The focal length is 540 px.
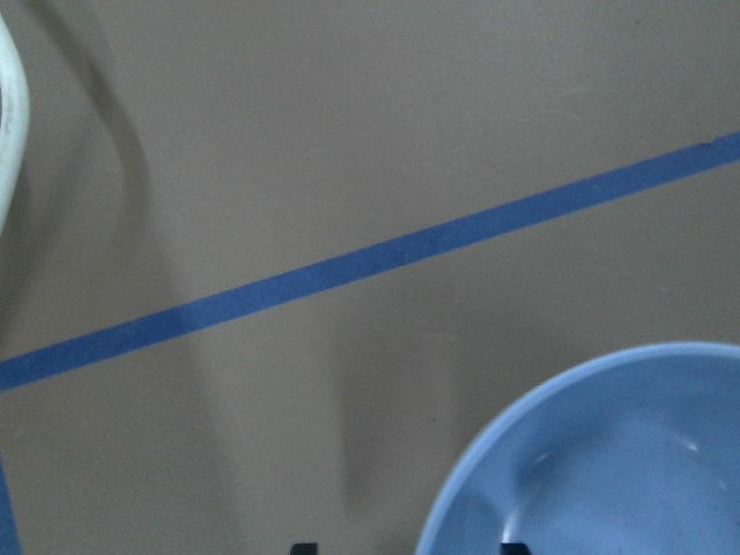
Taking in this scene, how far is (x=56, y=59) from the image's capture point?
0.192m

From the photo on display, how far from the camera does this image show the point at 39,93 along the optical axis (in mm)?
190

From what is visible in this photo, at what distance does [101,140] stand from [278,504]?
139 mm

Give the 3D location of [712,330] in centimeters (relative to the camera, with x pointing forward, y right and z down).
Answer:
(18.2, 11.6, 1.7)

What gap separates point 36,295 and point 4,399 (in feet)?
0.117

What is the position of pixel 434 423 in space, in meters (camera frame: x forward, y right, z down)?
(0.178, 0.021, 0.048)

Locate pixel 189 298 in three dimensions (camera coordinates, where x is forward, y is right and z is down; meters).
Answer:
(0.182, -0.061, 0.006)

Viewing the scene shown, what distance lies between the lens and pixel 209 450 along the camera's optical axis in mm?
176

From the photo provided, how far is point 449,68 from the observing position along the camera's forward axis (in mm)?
193

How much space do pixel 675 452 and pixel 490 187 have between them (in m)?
0.105

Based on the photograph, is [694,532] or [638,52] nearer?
[694,532]

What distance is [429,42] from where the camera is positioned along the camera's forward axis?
194 millimetres

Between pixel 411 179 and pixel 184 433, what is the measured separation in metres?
0.115

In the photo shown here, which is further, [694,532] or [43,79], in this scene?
[43,79]

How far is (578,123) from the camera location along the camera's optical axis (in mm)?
191

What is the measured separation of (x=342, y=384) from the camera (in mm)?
179

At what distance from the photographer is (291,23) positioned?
194 millimetres

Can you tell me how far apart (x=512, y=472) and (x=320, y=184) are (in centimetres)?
11.5

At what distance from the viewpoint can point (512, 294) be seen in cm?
18.3
